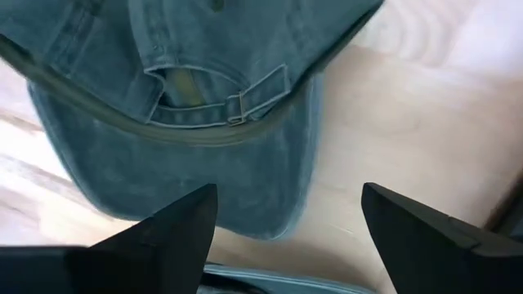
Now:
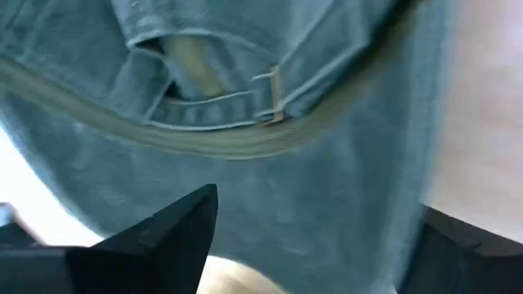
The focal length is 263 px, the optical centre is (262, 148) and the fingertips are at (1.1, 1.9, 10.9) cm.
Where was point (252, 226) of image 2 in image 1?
[223, 191]
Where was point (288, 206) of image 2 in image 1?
[246, 174]
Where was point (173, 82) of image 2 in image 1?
[163, 94]
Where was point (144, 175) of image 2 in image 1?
[140, 160]
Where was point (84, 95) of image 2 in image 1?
[106, 102]
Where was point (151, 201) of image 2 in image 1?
[143, 180]
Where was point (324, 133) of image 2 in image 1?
[270, 130]
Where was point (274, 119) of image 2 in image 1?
[240, 122]
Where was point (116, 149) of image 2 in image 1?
[122, 140]
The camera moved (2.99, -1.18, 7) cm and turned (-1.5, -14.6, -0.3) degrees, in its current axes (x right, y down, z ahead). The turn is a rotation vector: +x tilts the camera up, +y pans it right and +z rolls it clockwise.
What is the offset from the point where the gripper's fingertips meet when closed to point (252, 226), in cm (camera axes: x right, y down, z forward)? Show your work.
Match in image 1: (223, 191)
Lens distortion: small
With the camera's turn undone = (223, 191) rotated by (1.5, 14.6, 0.3) degrees = (290, 184)
Shift in y = 184 - 226 = -42 px
Pixels from centre = 184 - 148 = 36 px
Depth = (focal length × move down - pixels from centre × move ahead) / shift = (263 × (-1.18) - 36 × 7) / (-42) = (-310.34 - 252) / (-42) = -562.34 / (-42) = 13.4 cm
Right of the camera = (x - centre x) × depth / focal length = (252 - 262) × 13.4 / 263 = -0.5 cm
Down from the camera = (y - centre y) × depth / focal length = (226 - 148) × 13.4 / 263 = 4.0 cm
Offset = (right, down, depth) - fingertips = (-0.5, 4.0, 13.4) - (1.1, 1.9, 10.9) = (-1.6, 2.1, 2.5) cm
Would closing now pinch that exact spot? no
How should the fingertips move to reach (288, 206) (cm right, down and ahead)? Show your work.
Match in image 1: (246, 174)
Lens distortion: small
With the camera's turn undone = (246, 174) rotated by (1.5, 14.6, 0.3) degrees = (314, 168)
Shift in y = 168 - 206 = -38 px
Pixels from centre = 168 - 148 = 20 px
Depth = (focal length × move down - pixels from centre × move ahead) / shift = (263 × (-1.18) - 20 × 7) / (-38) = (-310.34 - 140) / (-38) = -450.34 / (-38) = 11.9 cm
Right of the camera = (x - centre x) × depth / focal length = (288 - 262) × 11.9 / 263 = 1.2 cm
Down from the camera = (y - centre y) × depth / focal length = (206 - 148) × 11.9 / 263 = 2.6 cm
Offset = (right, down, depth) - fingertips = (1.2, 2.6, 11.9) - (1.1, 1.9, 10.9) = (0.1, 0.7, 1.0) cm
Would closing now pinch that exact spot? maybe
